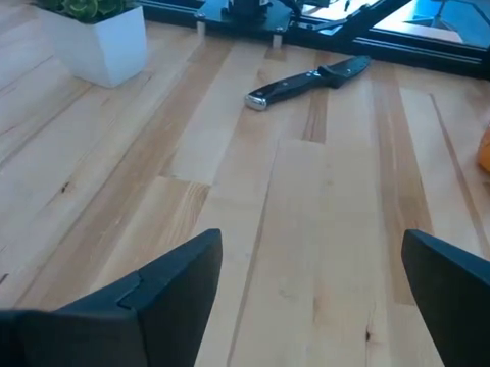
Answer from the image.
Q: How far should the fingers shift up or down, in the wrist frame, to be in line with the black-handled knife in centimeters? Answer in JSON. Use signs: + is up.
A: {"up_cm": 3.8}
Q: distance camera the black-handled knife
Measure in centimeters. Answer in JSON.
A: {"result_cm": 37.8}
